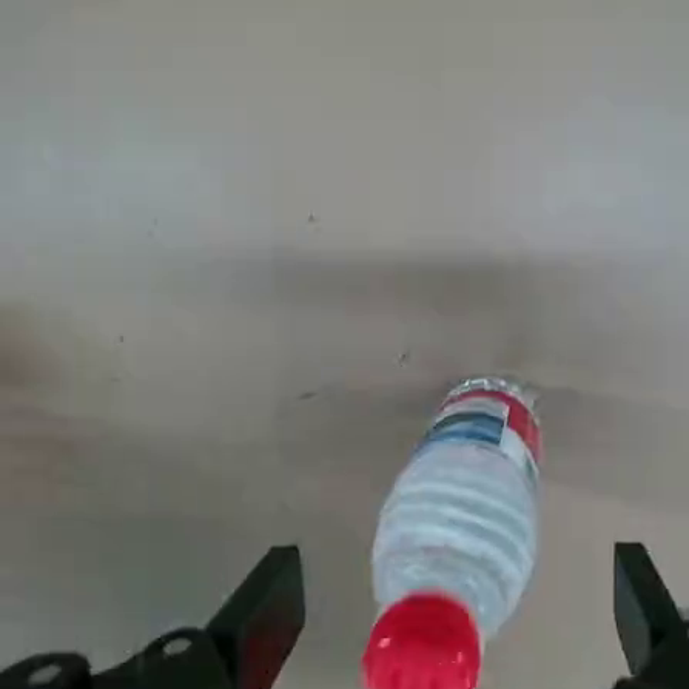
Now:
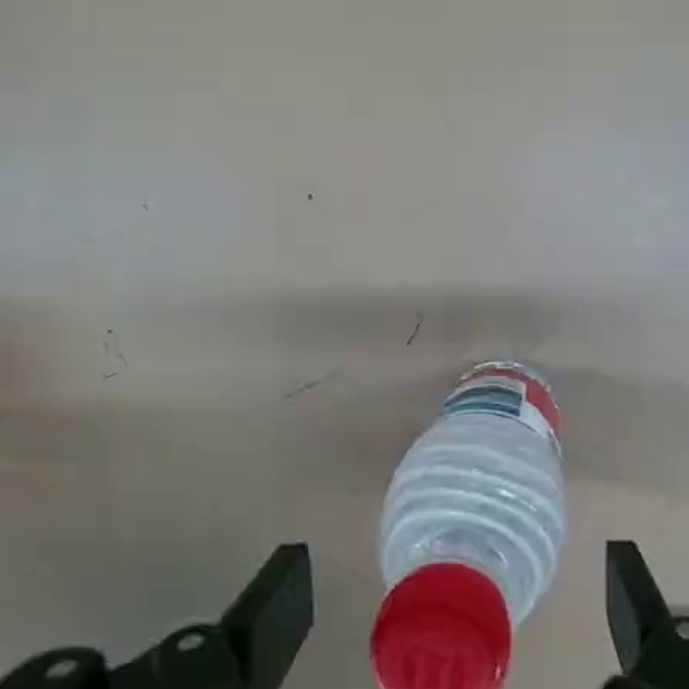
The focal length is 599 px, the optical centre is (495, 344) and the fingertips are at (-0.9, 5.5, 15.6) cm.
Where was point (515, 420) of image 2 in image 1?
[494, 450]
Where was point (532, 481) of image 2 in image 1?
[504, 517]
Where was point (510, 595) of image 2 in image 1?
[485, 614]
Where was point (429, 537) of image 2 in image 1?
[413, 566]
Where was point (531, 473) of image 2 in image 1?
[503, 510]
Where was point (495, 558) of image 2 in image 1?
[468, 587]
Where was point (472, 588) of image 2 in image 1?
[447, 618]
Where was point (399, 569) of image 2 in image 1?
[390, 589]
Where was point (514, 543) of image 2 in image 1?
[485, 573]
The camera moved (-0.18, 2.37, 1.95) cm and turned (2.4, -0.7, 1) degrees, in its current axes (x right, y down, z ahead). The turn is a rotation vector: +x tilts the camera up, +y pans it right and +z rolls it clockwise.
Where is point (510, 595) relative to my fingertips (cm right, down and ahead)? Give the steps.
Match in image 1: (485, 614)
Lens distortion: small
With the camera's turn undone = (485, 614) rotated by (-2.4, 0.7, -1) degrees = (497, 645)
Disparity in y = 645 − 595 = 50 px
Pixels from centre = 645 − 344 = 301 px
Depth = (focal length × move down − pixels from centre × move ahead) / disparity = (599 × 2.37 − 301 × 1.95) / 50 = (1419.63 − 586.95) / 50 = 832.68 / 50 = 16.7 cm
Right of the camera = (x − centre x) × depth / focal length = (510 − 495) × 16.7 / 599 = 0.4 cm
Down from the camera = (y − centre y) × depth / focal length = (595 − 344) × 16.7 / 599 = 7.0 cm
Offset = (right, down, depth) − fingertips = (0.4, 7.0, 16.7) − (-0.9, 5.5, 15.6) = (1.3, 1.5, 1.1) cm
Would closing now pinch that exact spot? maybe
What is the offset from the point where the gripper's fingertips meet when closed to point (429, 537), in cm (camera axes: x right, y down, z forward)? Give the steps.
Match in image 1: (413, 566)
Lens distortion: small
With the camera's turn undone = (413, 566) rotated by (-2.4, 0.7, -1) degrees = (423, 596)
Disparity in y = 596 − 537 = 59 px
Pixels from centre = 596 − 344 = 252 px
Depth = (focal length × move down − pixels from centre × move ahead) / disparity = (599 × 2.37 − 252 × 1.95) / 59 = (1419.63 − 491.4) / 59 = 928.23 / 59 = 15.7 cm
Right of the camera = (x − centre x) × depth / focal length = (429 − 495) × 15.7 / 599 = -1.7 cm
Down from the camera = (y − centre y) × depth / focal length = (537 − 344) × 15.7 / 599 = 5.1 cm
Offset = (right, down, depth) − fingertips = (-1.7, 5.1, 15.7) − (-0.9, 5.5, 15.6) = (-0.8, -0.4, 0.1) cm
Would closing now pinch that exact spot? yes
